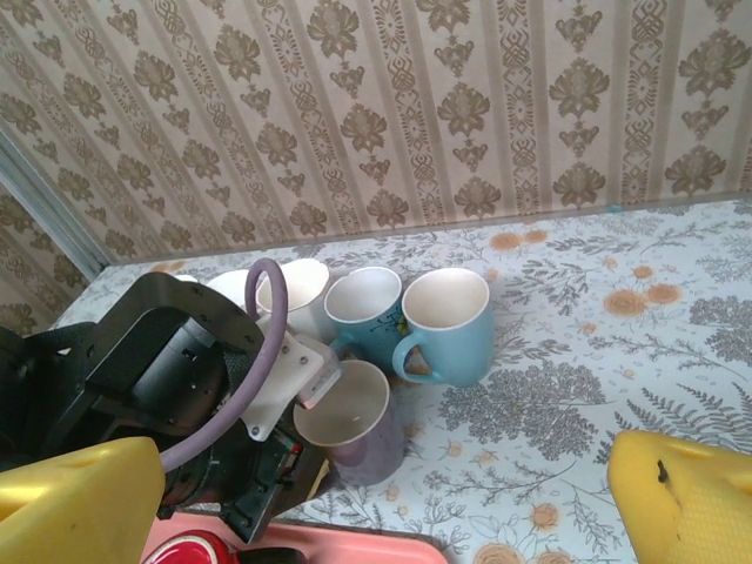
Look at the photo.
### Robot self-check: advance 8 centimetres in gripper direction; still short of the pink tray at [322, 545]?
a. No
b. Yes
b.

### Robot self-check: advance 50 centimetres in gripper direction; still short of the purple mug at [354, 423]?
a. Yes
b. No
b.

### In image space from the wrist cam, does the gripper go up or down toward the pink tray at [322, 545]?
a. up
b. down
b.

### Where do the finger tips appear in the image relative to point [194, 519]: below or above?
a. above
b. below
a.

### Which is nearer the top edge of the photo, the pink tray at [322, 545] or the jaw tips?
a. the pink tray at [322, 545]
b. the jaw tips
b.

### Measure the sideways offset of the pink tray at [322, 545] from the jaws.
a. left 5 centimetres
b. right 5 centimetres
a.

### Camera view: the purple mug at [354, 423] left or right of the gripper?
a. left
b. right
a.

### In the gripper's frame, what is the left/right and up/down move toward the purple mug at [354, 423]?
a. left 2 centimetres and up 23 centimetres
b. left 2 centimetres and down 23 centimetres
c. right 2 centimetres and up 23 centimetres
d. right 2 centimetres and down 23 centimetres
b.

